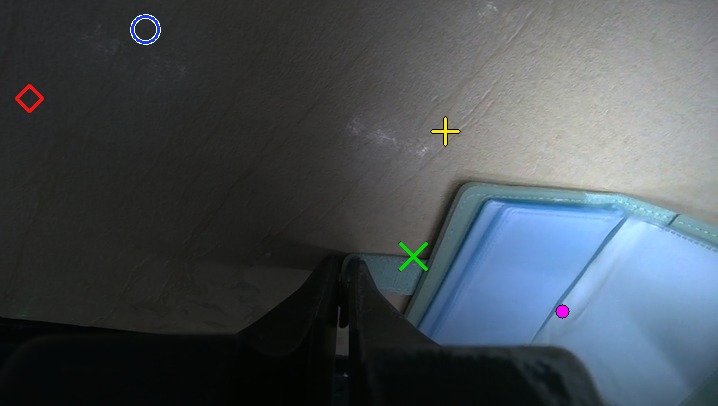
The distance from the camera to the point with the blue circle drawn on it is 9.0 centimetres.
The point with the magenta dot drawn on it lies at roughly 18.6 centimetres from the camera.
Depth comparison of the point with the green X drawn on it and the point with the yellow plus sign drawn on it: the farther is the point with the green X drawn on it.
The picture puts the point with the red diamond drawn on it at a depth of 9.4 centimetres.
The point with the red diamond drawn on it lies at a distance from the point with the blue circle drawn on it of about 3.7 centimetres.
